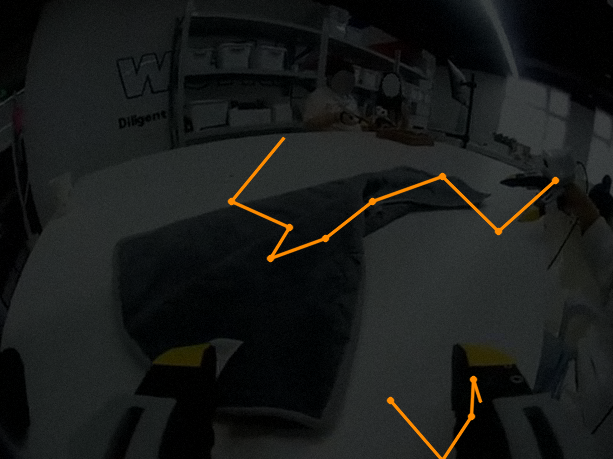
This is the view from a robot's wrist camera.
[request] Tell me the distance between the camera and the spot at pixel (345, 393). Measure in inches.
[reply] 5.1
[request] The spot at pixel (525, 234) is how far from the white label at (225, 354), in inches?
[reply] 20.6
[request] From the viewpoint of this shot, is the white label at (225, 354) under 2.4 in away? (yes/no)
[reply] No
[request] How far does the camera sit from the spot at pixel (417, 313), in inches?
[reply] 7.6
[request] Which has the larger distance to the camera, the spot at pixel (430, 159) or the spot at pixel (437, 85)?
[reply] spot at pixel (437, 85)
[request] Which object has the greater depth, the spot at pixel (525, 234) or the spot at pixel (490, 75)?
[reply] spot at pixel (490, 75)
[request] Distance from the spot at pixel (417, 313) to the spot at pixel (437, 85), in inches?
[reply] 259.1
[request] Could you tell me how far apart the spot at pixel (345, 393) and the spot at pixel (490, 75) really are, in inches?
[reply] 271.2
